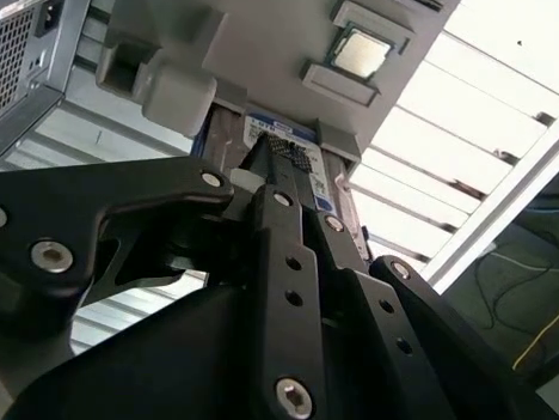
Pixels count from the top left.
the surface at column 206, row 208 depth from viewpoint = 11.0 centimeters
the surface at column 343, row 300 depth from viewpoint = 10.1 centimeters
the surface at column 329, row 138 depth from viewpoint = 35.3 centimeters
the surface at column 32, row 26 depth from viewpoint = 27.4 centimeters
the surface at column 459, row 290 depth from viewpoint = 163.2 centimeters
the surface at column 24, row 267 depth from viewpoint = 6.6 centimeters
